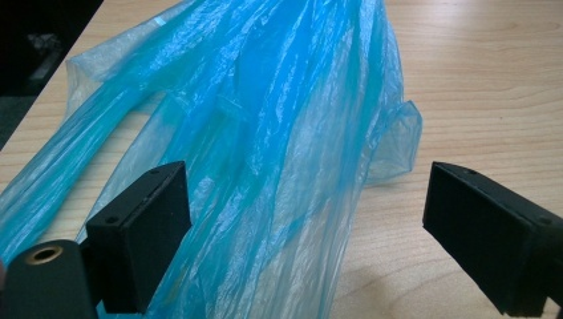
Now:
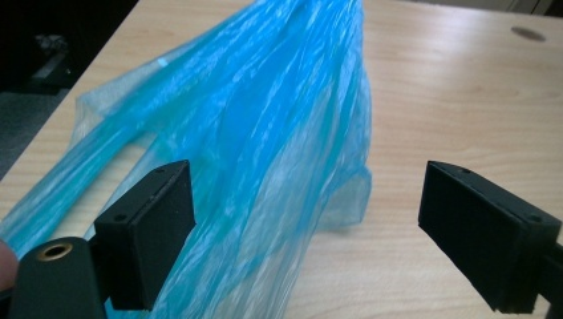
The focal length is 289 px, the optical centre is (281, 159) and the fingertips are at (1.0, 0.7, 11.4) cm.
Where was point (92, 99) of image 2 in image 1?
[85, 62]
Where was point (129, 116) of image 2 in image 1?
[130, 78]
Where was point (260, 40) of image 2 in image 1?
out of view
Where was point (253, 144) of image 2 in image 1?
[274, 97]
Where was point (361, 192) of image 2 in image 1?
[404, 140]
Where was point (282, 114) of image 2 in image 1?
[301, 65]
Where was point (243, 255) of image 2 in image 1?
[279, 220]
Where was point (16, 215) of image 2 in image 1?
[11, 194]
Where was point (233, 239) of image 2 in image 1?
[265, 202]
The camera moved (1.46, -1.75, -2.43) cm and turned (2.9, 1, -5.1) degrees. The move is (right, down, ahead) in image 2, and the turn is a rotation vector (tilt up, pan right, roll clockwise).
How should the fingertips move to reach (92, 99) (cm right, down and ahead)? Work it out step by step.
Same point in image 1: (85, 62)
Lens distortion: small
Corrected for the turn = (85, 62) rotated by (-2.9, -1, 5.1) degrees = (90, 60)
Shift in y = 60 - 99 = -39 px
Pixels from centre = 60 - 159 = -99 px
Depth = (focal length × move down - pixels from centre × move ahead) / shift = (289 × (-1.75) - (-99) × (-2.43)) / (-39) = (-505.75 - 240.57) / (-39) = -746.32 / (-39) = 19.1 cm
Right of the camera ≈ -12.6 cm
Down from the camera ≈ -4.1 cm
From the fingertips = (right, down, depth) - fingertips = (-12.6, -4.1, 19.1) - (1.0, 0.7, 11.4) = (-13.6, -4.8, 7.7) cm
Between the fingers? no
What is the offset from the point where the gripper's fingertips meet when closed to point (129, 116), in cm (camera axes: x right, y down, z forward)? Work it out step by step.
Same point in image 1: (130, 78)
Lens distortion: small
Corrected for the turn = (130, 78) rotated by (-2.9, -1, 5.1) degrees = (133, 80)
Shift in y = 80 - 116 = -36 px
Pixels from centre = 80 - 159 = -79 px
Depth = (focal length × move down - pixels from centre × move ahead) / shift = (289 × (-1.75) - (-79) × (-2.43)) / (-36) = (-505.75 - 191.97) / (-36) = -697.72 / (-36) = 19.4 cm
Right of the camera = (x - centre x) × depth / focal length = (129 - 281) × 19.4 / 289 = -10.2 cm
Down from the camera = (y - centre y) × depth / focal length = (116 - 159) × 19.4 / 289 = -2.9 cm
From the fingertips = (right, down, depth) - fingertips = (-10.2, -2.9, 19.4) - (1.0, 0.7, 11.4) = (-11.2, -3.6, 8.0) cm
Between the fingers? no
